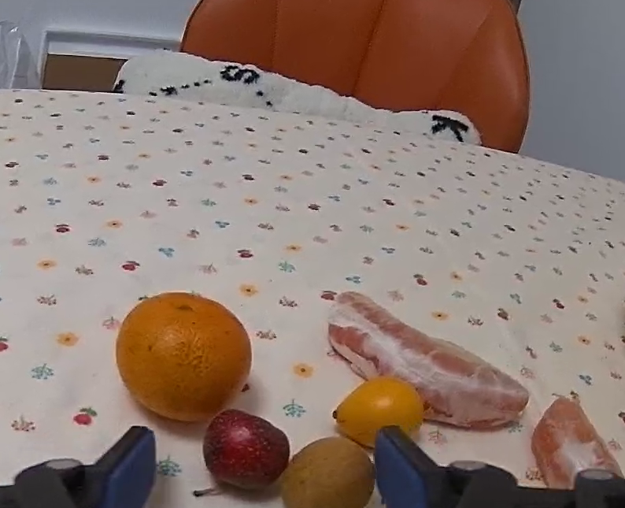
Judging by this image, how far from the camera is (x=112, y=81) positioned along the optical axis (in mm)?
1470

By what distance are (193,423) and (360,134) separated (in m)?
0.336

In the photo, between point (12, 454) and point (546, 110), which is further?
point (546, 110)

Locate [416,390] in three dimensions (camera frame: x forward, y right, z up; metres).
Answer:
(0.201, 0.037, -0.048)

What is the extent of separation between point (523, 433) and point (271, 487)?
0.106 m

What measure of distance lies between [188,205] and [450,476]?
22.9 cm

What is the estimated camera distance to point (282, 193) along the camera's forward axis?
34.3 centimetres

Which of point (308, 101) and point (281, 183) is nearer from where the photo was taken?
point (281, 183)

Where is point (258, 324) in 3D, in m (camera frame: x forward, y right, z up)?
(0.234, -0.022, -0.028)

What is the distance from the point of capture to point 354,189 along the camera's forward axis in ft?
1.221

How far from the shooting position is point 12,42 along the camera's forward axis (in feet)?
4.101

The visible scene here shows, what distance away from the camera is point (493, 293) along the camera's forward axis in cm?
29.7

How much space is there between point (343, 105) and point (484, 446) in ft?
1.931

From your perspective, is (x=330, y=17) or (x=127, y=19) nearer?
(x=330, y=17)

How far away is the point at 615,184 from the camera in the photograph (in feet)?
1.845

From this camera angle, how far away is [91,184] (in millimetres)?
303

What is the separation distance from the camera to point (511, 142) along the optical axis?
2.336ft

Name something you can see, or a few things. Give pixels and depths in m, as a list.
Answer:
- orange chair (357,38): 0.799 m
- brown kiwi-like fruit (327,480): 0.153 m
- red fruit (247,451): 0.153 m
- small yellow-orange fruit (381,408): 0.185 m
